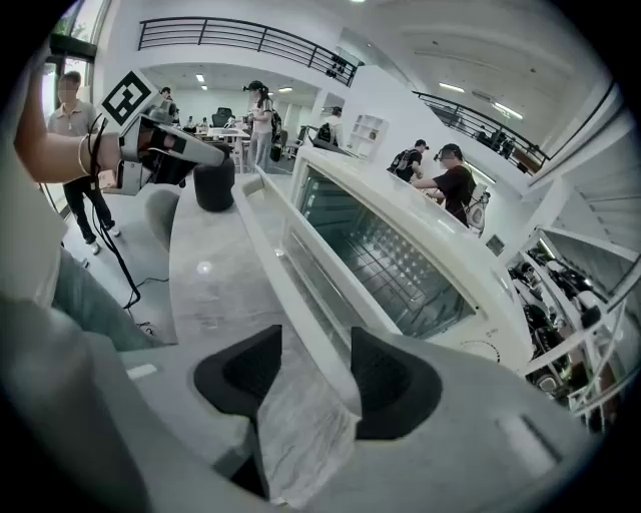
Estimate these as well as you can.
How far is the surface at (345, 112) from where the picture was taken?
3455 millimeters
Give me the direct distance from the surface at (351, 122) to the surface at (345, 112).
442 millimeters
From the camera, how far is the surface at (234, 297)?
288 millimeters
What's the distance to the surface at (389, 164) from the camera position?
3191 millimeters
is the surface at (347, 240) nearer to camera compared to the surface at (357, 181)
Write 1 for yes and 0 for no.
0
